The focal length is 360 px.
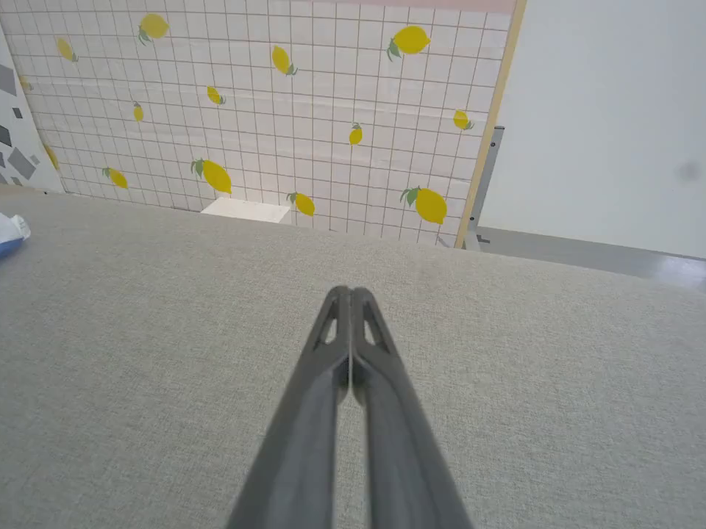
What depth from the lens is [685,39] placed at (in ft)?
2.56

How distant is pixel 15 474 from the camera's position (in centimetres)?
19.4

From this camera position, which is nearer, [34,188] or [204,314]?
[204,314]

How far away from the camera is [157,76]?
868 mm

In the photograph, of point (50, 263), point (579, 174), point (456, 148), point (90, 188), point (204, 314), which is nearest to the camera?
point (204, 314)

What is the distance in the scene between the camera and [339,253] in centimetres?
40.6

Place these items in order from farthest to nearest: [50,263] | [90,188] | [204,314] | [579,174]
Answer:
1. [90,188]
2. [579,174]
3. [50,263]
4. [204,314]

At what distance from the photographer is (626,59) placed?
82.4cm

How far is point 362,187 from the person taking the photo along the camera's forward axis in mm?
926

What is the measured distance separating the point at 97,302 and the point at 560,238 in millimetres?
1151

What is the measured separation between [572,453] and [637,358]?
0.13 metres

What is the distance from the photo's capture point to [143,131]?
955 millimetres

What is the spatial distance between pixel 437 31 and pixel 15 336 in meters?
0.81

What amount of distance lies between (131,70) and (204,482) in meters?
1.02

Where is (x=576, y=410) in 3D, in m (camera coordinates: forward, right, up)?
(0.258, 0.156, -0.102)

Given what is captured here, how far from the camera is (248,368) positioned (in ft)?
0.86

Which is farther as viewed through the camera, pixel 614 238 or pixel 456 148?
pixel 614 238

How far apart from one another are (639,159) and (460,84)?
0.54 metres

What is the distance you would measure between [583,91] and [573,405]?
2.919 ft

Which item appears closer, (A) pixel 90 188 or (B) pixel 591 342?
(B) pixel 591 342

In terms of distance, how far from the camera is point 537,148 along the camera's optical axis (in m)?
0.96

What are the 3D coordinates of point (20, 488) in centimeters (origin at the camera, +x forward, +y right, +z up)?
(18.9, -18.8, -12.8)

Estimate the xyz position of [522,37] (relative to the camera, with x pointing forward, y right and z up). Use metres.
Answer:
(0.835, 0.388, 0.519)
